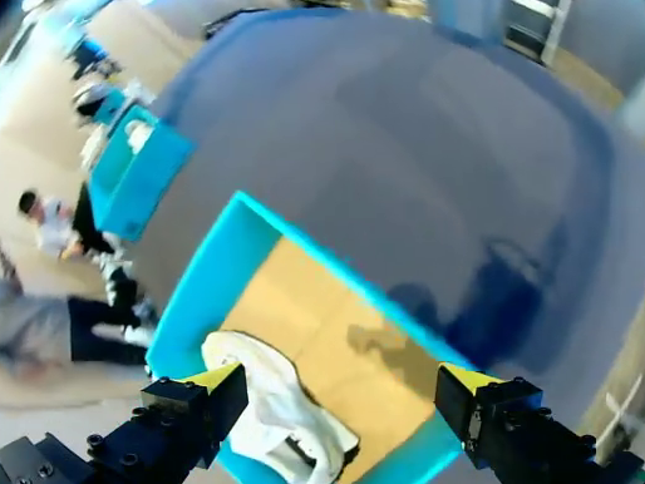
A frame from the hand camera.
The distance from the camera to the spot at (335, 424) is 0.31 m.
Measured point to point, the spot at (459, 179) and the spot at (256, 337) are 0.41 m apart.
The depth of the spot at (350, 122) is 0.46 m.
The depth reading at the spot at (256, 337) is 0.41 m.
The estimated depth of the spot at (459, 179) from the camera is 0.36 m.
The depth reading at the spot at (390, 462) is 0.26 m.
